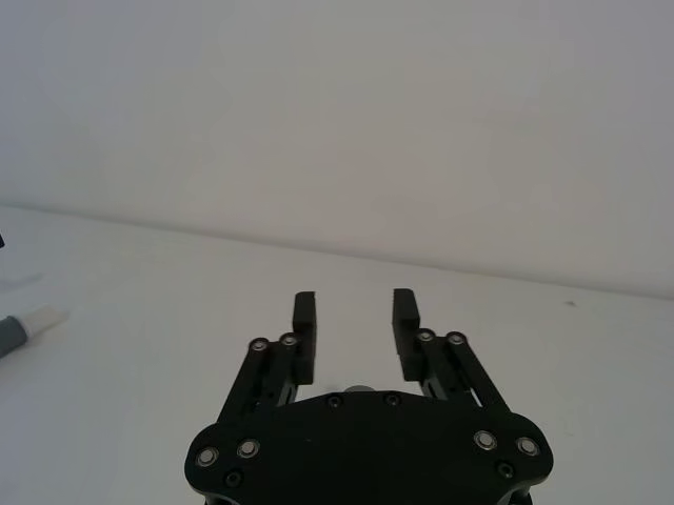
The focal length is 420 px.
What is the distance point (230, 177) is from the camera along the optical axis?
576 millimetres

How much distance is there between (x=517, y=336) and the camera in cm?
40.5

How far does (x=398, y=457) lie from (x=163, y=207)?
0.612m

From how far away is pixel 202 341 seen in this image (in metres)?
0.387

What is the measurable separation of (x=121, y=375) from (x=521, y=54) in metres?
0.486

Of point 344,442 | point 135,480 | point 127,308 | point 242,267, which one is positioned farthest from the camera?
point 242,267

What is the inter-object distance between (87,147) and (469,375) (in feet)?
2.170

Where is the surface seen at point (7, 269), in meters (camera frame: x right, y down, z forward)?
(-0.385, 0.021, 0.476)

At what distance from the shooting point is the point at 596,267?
505 millimetres

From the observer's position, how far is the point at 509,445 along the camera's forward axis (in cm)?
10.4

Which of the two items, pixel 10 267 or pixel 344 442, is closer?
pixel 344 442

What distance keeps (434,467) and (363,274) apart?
1.342 feet

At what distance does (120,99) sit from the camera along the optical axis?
56.0 centimetres

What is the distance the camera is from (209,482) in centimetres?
9.7

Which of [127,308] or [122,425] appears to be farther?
[127,308]

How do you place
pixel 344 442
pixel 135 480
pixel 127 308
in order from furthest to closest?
pixel 127 308 > pixel 135 480 > pixel 344 442

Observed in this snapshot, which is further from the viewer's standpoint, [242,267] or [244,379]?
[242,267]

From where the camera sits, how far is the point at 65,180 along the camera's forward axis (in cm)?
65.3

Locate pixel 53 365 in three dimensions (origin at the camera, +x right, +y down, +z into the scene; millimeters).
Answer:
(-247, 98, 354)

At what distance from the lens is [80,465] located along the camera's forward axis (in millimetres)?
283

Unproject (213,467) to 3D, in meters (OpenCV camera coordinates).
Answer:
(-0.031, 0.053, 0.100)

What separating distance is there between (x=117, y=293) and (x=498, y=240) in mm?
452

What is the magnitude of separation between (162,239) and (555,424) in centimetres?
51.1
